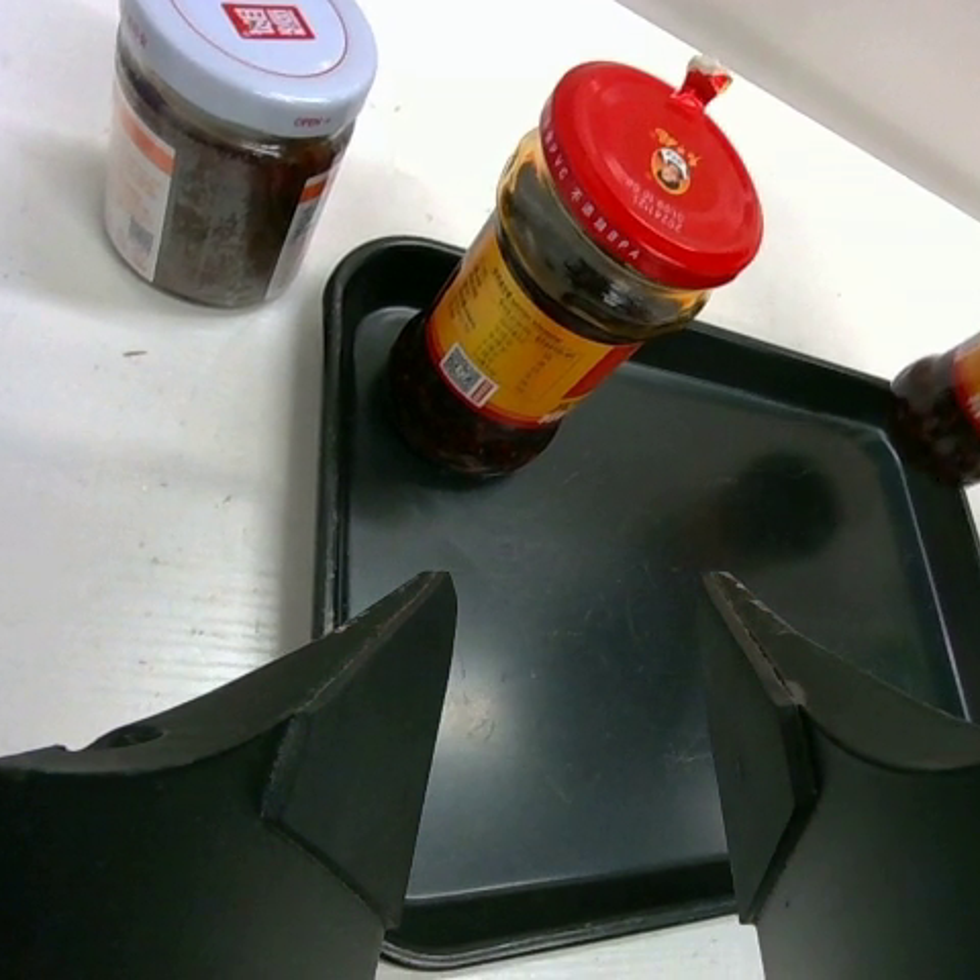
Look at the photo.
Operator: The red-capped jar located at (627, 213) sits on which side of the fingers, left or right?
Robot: right
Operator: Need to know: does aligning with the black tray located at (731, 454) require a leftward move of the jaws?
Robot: no
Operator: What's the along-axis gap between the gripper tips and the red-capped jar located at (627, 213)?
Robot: 87 mm
